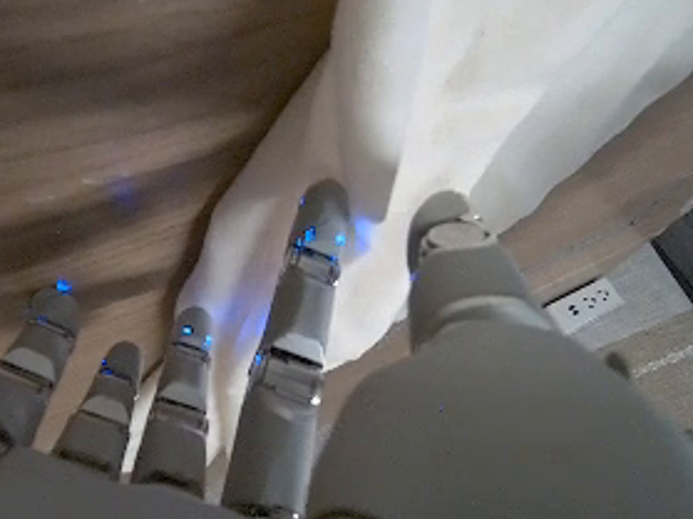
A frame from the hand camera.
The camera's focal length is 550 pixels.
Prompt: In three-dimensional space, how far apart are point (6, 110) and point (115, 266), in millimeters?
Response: About 62 mm.

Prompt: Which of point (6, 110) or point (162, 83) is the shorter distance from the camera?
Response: Point (6, 110).

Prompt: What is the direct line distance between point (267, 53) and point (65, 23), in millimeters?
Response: About 49 mm.

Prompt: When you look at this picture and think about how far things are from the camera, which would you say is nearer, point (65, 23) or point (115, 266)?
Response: Point (65, 23).

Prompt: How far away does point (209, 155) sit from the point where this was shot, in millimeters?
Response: About 150 mm.

